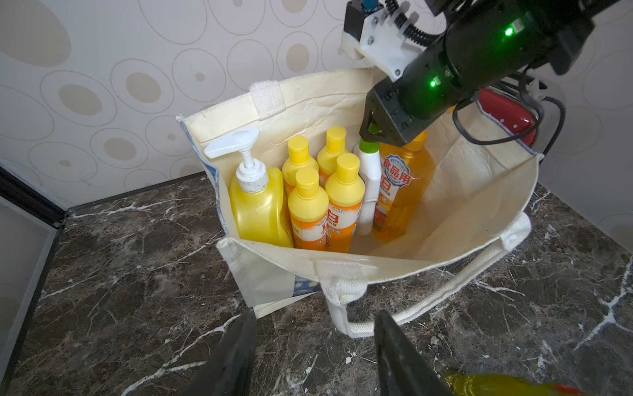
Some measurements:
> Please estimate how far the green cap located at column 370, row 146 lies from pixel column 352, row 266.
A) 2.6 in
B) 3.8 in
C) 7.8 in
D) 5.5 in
C
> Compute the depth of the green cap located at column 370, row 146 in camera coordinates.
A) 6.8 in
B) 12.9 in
B
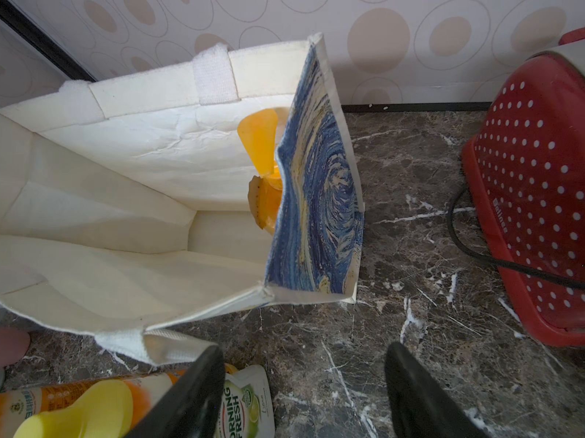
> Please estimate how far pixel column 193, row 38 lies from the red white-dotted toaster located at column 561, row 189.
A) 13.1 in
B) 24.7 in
B
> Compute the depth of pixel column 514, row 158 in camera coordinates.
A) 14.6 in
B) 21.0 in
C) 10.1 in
C
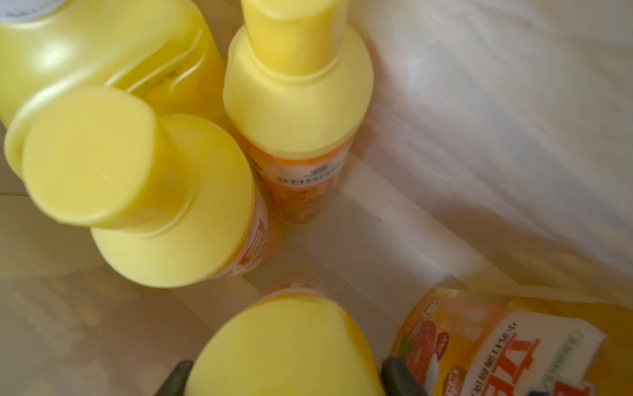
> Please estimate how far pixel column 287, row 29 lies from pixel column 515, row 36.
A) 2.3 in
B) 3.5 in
A
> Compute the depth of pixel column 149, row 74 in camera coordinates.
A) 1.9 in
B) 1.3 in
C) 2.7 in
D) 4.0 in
D
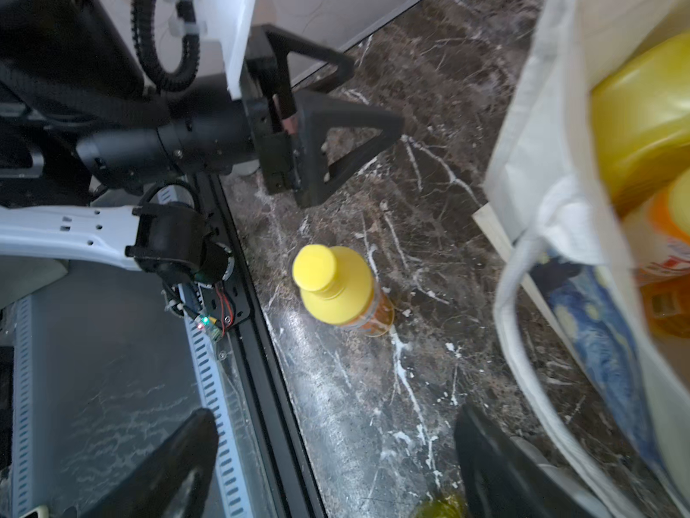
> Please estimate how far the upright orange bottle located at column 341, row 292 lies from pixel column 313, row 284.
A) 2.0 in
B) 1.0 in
B
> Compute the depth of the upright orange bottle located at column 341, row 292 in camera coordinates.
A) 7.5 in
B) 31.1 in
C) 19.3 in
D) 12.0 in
A
